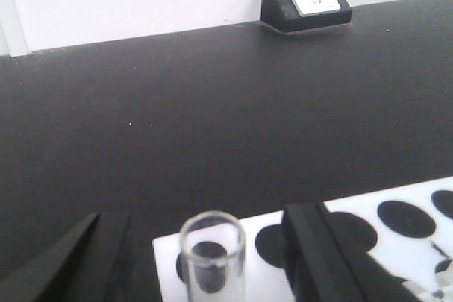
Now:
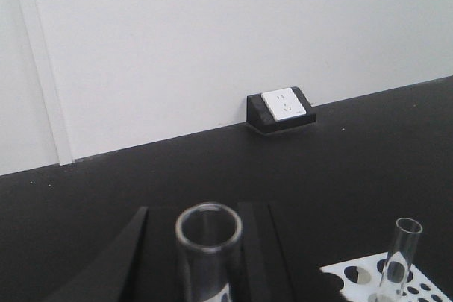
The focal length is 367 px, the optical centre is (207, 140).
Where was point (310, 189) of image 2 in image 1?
[350, 95]
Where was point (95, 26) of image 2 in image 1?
out of view
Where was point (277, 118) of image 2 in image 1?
[302, 13]
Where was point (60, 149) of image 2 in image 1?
[11, 36]
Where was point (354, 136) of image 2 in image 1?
[402, 38]
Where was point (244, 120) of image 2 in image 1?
[258, 17]
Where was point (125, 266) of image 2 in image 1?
on the gripper
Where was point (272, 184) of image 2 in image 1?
[297, 88]
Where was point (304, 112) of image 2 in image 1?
[337, 7]
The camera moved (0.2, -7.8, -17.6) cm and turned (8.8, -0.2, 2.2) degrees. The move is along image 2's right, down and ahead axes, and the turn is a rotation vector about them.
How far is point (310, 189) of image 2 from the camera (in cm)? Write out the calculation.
Same point in image 1: (350, 95)
Lens distortion: small
Without the rotation = (350, 95) rotated by (-8.8, 0.2, -2.2) degrees = (350, 146)
Parallax in y = 146 − 189 = -43 px
Pixels from centre = 146 − 140 = 6 px
Depth = (focal length × move down − pixels from centre × move ahead) / parallax = (367 × (-7.8) − 6 × (-17.6)) / (-43) = (-2862.6 − (-105.6)) / (-43) = -2757 / (-43) = 64.1 cm
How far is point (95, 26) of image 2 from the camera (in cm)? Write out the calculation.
Same point in image 1: out of view, so can't triangulate
Estimated depth ≈ 69.2 cm
